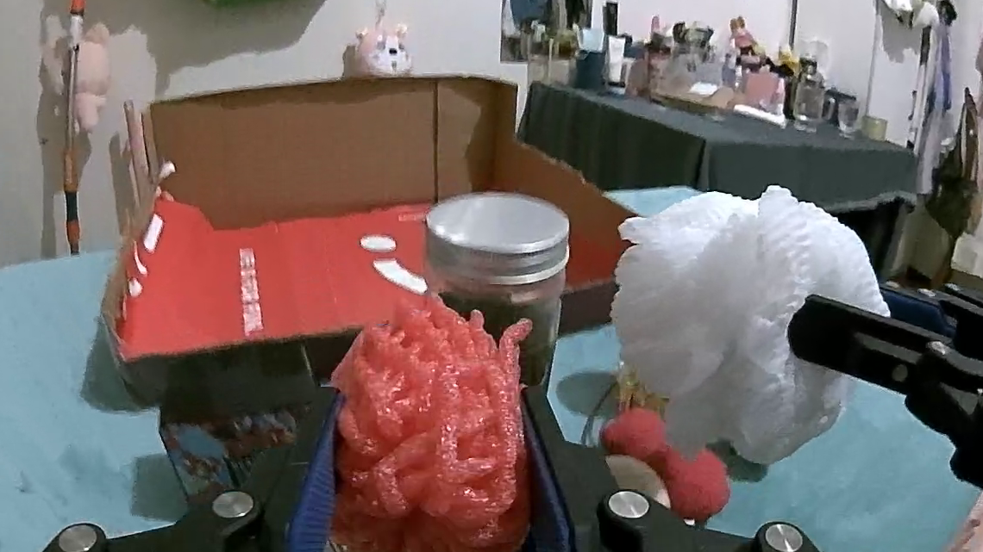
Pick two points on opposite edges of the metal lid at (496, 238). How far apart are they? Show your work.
Physical size ≈ 5.2 cm
Edges: (427, 238), (567, 238)
Size in the image = 567 − 427 = 140 px
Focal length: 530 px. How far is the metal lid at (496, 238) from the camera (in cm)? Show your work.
Distance = focal length × physical size / size in the image = 530 × 5.2 / 140 = 19.7 cm
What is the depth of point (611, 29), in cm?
139.1
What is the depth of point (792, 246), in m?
0.116
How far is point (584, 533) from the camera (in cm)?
7.3
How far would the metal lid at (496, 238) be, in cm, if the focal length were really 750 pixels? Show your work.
Distance = focal length × physical size / size in the image = 750 × 5.2 / 140 = 27.9 cm
